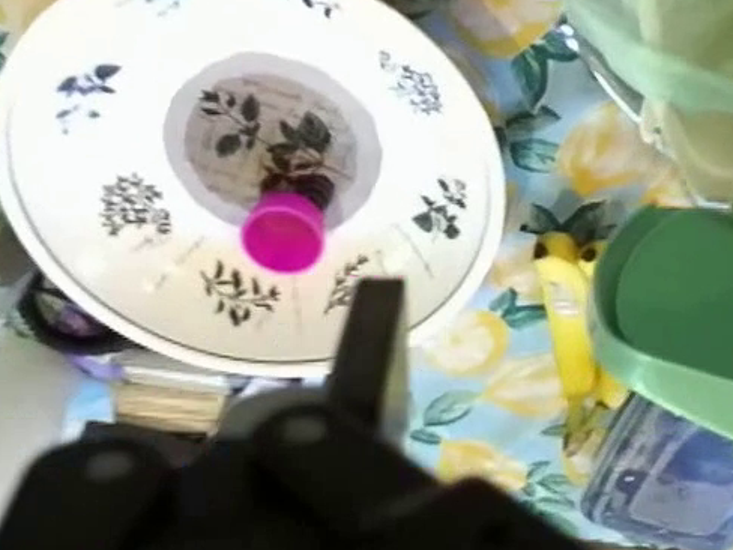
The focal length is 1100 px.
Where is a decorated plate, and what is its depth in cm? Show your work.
Pixel: (120, 148)
Endpoints: (11, 70), (491, 262)
Size in the image = √((491 - 11)² + (262 - 70)²) = 517 px
True size ≈ 33.7 cm
Depth = focal length · true size / size in the image = 1100 · 33.7 / 517 = 71.7 cm
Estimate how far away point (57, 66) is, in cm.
71.5
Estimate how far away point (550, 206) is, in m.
0.789
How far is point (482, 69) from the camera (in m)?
0.733
